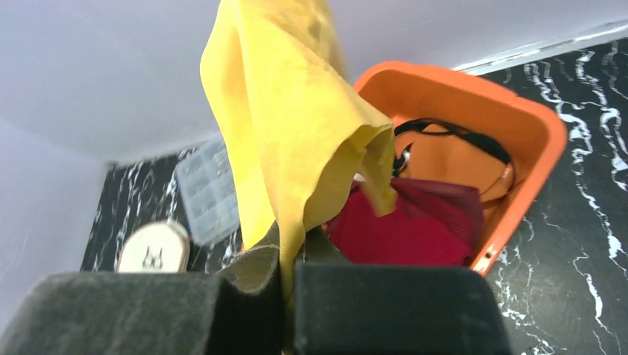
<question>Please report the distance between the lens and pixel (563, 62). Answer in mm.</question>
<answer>about 490 millimeters</answer>
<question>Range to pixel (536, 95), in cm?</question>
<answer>about 48.8 centimeters</answer>
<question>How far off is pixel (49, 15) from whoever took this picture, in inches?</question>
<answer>about 18.4 inches</answer>
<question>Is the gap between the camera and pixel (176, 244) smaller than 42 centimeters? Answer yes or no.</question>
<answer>no</answer>
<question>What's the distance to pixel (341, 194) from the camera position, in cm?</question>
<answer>about 11.0 centimeters</answer>
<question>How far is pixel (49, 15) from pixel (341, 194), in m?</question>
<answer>about 0.591 meters</answer>
